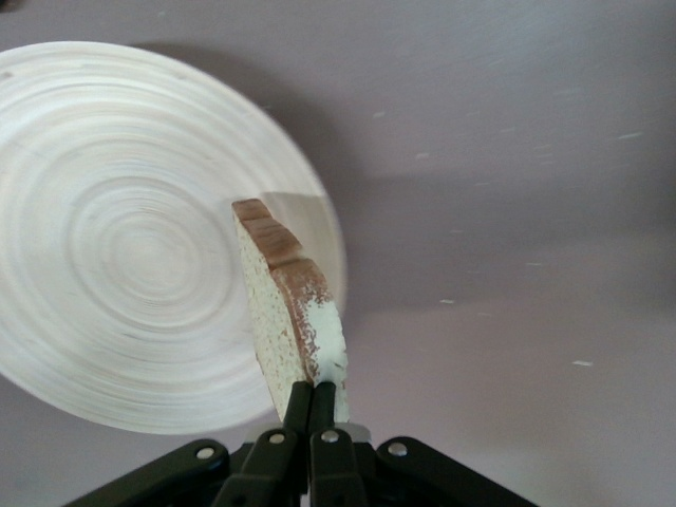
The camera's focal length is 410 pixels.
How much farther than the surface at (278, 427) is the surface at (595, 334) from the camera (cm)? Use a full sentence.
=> The surface at (595, 334) is farther from the camera than the surface at (278, 427) by 22.2cm.
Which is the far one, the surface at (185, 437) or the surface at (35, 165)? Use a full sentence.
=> Measured from the camera, the farther of the surface at (185, 437) and the surface at (35, 165) is the surface at (185, 437).
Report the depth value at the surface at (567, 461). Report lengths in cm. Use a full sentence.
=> In this image, the depth of the surface at (567, 461) is roughly 40.7cm.
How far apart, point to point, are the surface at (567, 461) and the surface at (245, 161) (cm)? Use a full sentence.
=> The Euclidean distance from the surface at (567, 461) to the surface at (245, 161) measures 41.9cm.
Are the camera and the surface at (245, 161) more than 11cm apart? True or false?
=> True.
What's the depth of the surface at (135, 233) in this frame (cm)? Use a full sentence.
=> Looking through the camera, the surface at (135, 233) is about 31.5cm away.
